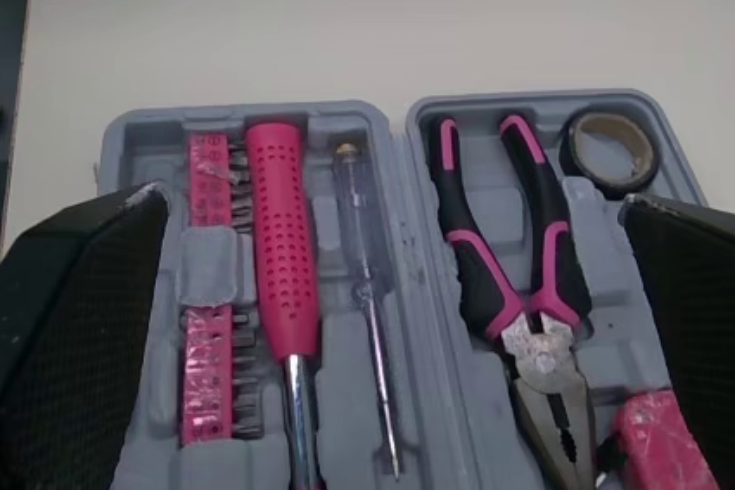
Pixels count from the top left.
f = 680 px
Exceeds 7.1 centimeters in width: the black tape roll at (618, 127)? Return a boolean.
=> false
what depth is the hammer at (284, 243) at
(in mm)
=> 254
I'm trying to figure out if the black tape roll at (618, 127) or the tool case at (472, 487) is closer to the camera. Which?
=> tool case
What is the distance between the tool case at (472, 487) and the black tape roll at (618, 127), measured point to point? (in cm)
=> 17.2
